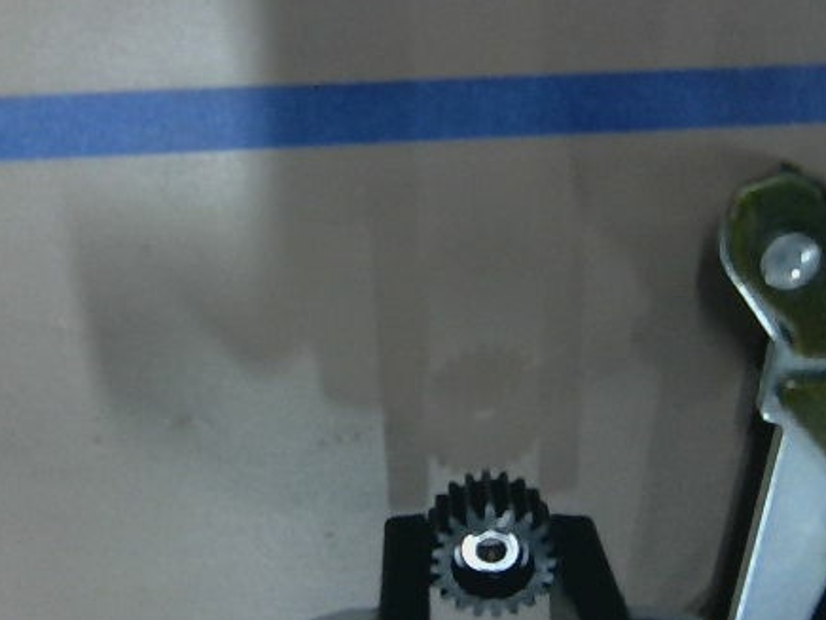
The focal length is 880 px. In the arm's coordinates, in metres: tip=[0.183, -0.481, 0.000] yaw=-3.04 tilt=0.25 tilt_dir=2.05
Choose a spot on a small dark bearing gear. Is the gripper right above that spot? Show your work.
Small dark bearing gear: at (493, 556)
Spot straight below the gripper: (488, 571)
Offset right in the picture ≈ -0.001 m
Offset up in the picture ≈ 0.012 m
Picture right, in the arm's axes = (cos(yaw), sin(yaw)) = (cos(-3.04), sin(-3.04)) = (-0.995, -0.101)
Picture up, in the arm's axes = (-sin(yaw), cos(yaw)) = (0.101, -0.995)
Move = offset right × picture right + offset up × picture up = -0.001 × (-0.995, -0.101) + 0.012 × (0.101, -0.995) = (0.002, -0.012) m
New position = tip + move = (0.183, -0.481) + (0.002, -0.012) = (0.185, -0.493) m
Length of the move = √(0.002² + (-0.012)²) = 0.012 m
Lined up (within 0.02 m)? 0.012 < 0.02, so yes
